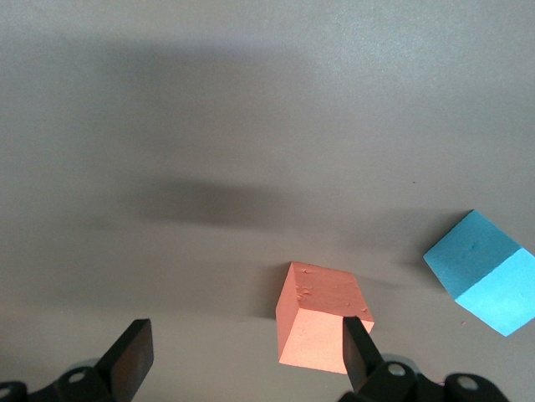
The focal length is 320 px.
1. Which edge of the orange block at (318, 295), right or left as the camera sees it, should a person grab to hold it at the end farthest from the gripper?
right
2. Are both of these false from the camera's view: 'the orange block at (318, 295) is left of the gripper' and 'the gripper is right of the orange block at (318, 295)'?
yes
